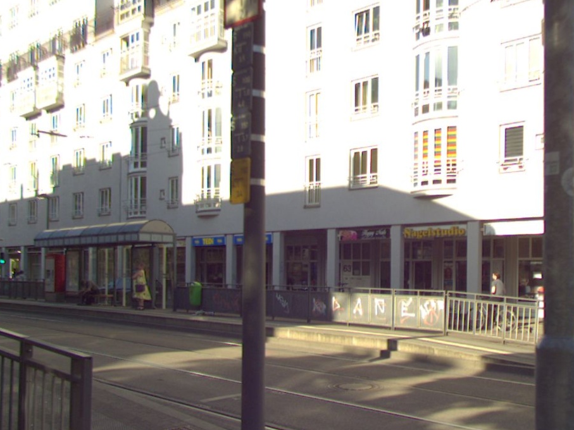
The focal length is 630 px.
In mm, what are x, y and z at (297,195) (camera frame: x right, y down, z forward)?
(509, -792, 27854)

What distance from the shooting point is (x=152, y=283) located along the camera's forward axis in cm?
2213

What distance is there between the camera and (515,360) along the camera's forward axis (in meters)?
10.3

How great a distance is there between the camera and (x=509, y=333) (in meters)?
19.4

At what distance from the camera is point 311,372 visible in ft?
33.5

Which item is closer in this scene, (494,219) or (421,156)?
(494,219)

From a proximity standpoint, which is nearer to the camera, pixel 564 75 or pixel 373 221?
pixel 564 75

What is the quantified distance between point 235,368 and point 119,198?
29.5m

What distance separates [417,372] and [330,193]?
16598mm

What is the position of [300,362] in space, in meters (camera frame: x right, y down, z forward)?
(0.25, 2.62, 11.38)

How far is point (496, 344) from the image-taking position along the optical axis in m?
15.1

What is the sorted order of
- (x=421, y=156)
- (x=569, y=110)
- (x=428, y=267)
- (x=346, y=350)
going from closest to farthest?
1. (x=569, y=110)
2. (x=346, y=350)
3. (x=421, y=156)
4. (x=428, y=267)

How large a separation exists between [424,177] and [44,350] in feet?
47.6

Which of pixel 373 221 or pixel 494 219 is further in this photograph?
pixel 373 221

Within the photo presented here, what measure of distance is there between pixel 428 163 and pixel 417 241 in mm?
3698

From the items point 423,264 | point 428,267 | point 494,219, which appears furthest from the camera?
point 428,267

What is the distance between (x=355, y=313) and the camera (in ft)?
50.0

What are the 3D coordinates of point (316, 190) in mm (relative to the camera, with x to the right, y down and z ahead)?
(1263, -1008, 26929)

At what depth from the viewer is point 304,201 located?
2756 centimetres

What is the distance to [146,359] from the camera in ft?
38.2

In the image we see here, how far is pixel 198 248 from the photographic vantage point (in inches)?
1288

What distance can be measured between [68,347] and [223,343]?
3321mm

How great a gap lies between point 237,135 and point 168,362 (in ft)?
30.1
